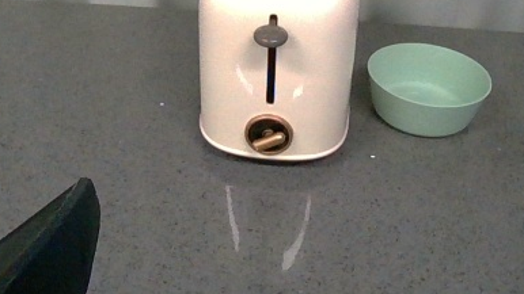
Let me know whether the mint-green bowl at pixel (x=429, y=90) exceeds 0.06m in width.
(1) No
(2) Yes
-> (2) Yes
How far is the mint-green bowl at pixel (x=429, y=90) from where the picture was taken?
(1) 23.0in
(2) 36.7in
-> (1) 23.0in
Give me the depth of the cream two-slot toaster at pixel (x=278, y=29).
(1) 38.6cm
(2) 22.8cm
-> (1) 38.6cm
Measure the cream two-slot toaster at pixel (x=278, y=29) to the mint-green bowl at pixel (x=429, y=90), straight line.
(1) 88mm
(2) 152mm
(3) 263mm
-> (3) 263mm
